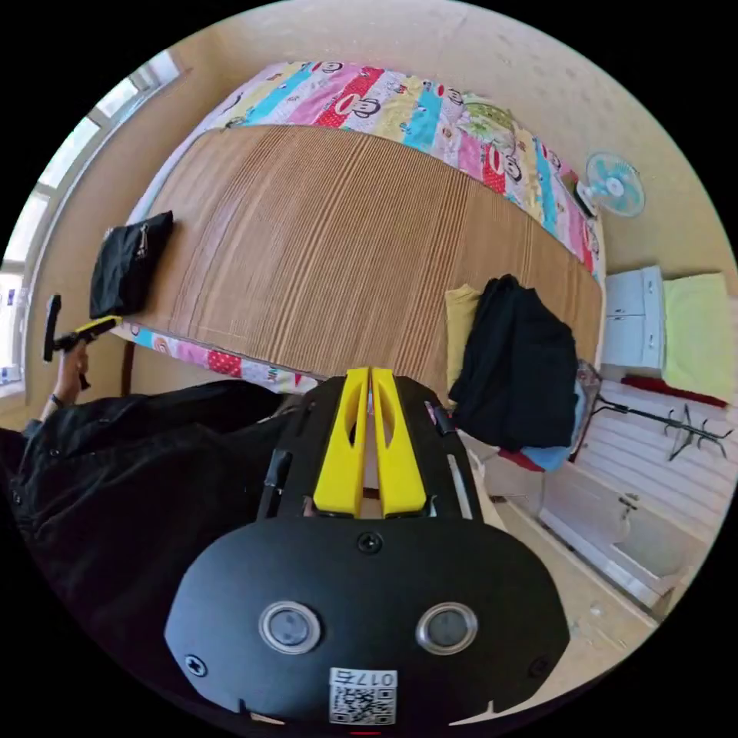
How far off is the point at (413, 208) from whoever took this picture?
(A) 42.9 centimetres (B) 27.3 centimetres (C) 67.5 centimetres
(A) 42.9 centimetres
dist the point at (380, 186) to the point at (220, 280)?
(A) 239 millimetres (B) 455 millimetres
(B) 455 millimetres
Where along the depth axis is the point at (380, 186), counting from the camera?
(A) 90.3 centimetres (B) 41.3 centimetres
(B) 41.3 centimetres
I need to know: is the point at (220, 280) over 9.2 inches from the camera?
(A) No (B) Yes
(B) Yes
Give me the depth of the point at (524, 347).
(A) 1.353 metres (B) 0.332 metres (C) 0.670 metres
(B) 0.332 metres
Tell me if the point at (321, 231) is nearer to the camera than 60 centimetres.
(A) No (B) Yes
(B) Yes
